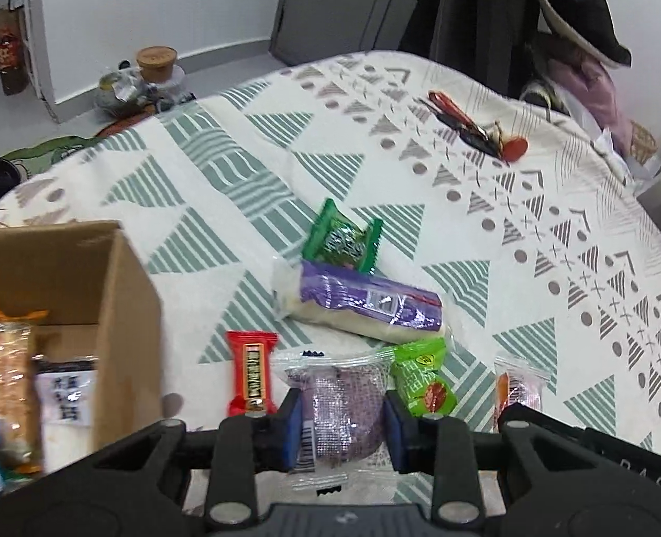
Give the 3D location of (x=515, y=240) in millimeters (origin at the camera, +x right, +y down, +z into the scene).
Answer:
(185, -31, 362)

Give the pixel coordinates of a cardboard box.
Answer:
(104, 292)

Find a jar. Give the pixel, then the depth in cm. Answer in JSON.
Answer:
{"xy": [157, 64], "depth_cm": 100.4}

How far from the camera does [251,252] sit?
29.5 centimetres

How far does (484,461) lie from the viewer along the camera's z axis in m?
0.087

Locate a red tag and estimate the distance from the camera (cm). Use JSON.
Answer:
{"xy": [514, 149], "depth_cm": 44.9}

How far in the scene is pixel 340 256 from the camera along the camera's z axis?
287mm

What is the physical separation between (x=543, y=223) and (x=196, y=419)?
39.8cm

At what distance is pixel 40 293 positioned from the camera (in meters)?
0.185

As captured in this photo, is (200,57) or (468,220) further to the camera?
(200,57)

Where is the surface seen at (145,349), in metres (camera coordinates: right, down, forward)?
(-0.095, 0.039, 0.181)

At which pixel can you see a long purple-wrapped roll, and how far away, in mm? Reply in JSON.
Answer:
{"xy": [361, 305], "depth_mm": 254}

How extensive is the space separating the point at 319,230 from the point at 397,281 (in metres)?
0.072

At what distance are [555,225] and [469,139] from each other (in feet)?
0.491

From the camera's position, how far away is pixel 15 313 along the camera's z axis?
19.4 cm

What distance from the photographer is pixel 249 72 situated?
1.360m

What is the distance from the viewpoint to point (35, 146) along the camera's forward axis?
0.914m

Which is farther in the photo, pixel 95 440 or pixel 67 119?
pixel 67 119

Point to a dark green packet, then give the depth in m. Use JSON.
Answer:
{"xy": [345, 239], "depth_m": 0.287}

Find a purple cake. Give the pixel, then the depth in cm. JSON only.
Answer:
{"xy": [340, 407], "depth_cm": 13.3}

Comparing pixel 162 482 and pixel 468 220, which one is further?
pixel 468 220

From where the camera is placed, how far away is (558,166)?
0.475 metres

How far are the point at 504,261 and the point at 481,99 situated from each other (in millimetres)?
306
